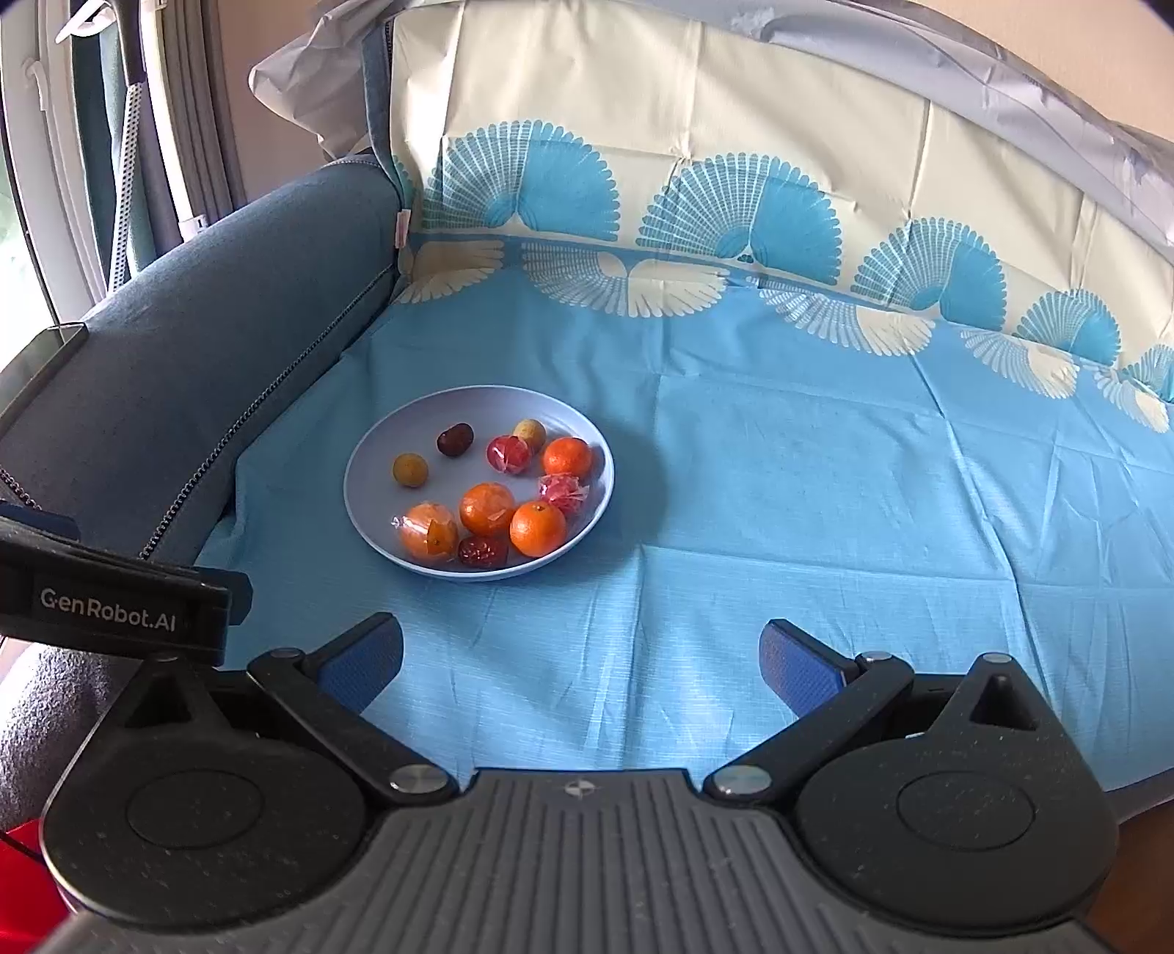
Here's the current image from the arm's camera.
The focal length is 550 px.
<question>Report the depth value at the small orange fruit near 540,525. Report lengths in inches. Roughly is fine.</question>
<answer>14 inches</answer>
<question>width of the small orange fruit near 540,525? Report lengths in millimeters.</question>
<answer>37 millimeters</answer>
